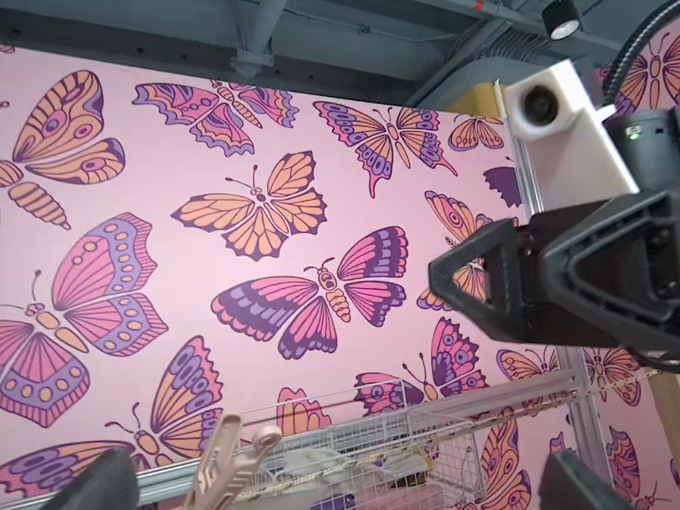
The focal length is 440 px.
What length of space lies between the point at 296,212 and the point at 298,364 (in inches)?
8.79

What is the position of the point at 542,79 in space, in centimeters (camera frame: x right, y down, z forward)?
(10.6, -8.6, 22.4)

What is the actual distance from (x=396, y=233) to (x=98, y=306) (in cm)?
47.6

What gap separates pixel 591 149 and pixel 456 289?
0.333ft

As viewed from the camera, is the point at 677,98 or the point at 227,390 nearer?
the point at 227,390

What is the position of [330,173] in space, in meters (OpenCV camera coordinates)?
(-0.018, -0.134, 0.755)

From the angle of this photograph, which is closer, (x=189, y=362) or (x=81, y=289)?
(x=81, y=289)

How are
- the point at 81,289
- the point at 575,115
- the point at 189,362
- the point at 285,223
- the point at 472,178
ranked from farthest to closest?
the point at 472,178 > the point at 285,223 > the point at 189,362 > the point at 81,289 > the point at 575,115

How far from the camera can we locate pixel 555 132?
0.23 m

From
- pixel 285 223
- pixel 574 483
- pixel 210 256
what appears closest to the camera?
pixel 574 483

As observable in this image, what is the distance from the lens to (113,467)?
0.298 feet

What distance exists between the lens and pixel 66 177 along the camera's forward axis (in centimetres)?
56.0

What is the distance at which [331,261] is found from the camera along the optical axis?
723 mm

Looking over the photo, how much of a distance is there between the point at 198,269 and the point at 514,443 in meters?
0.62

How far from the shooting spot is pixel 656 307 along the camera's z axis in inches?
6.98

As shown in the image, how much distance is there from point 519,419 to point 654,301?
716 mm

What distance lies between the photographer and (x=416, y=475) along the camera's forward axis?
0.54 metres

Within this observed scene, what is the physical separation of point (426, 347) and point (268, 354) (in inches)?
11.10

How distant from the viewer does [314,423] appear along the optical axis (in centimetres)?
65.2

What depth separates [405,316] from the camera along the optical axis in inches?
29.93

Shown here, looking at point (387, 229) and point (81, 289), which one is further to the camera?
point (387, 229)

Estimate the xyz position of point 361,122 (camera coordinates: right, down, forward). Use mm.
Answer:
(39, -234, 809)

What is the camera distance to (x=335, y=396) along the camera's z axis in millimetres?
676
